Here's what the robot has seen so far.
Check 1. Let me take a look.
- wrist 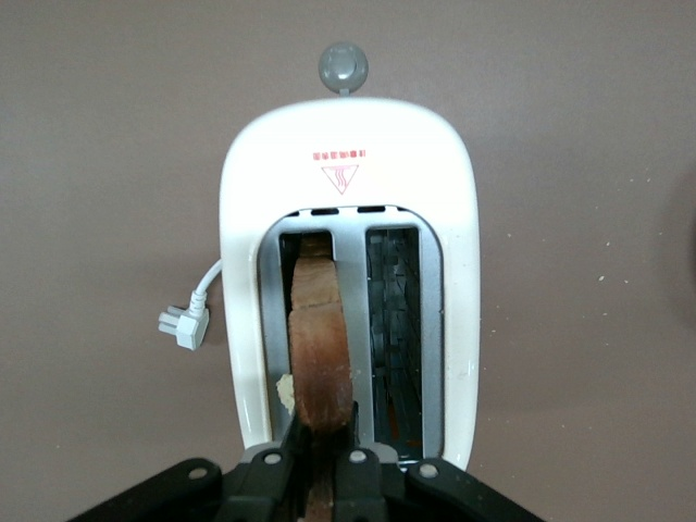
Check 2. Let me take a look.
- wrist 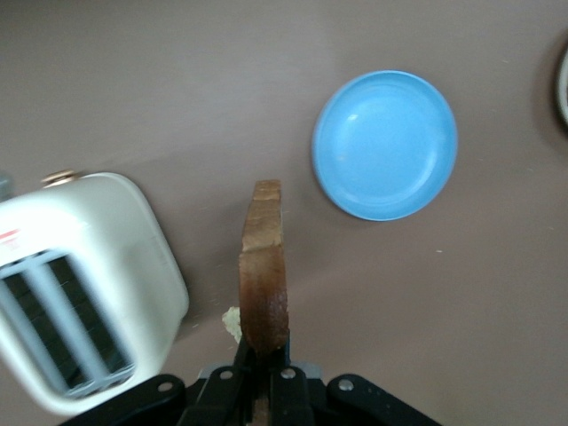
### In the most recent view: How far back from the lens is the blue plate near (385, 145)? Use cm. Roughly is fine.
About 48 cm.

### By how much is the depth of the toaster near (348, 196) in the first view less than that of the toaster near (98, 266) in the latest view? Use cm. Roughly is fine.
11 cm.

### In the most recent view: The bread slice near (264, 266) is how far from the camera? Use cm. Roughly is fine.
About 14 cm.

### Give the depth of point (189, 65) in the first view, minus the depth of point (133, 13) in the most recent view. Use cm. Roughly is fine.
-8 cm.

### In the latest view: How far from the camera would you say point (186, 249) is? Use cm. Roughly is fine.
About 48 cm.

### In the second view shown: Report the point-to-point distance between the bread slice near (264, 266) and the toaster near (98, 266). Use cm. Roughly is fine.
About 24 cm.

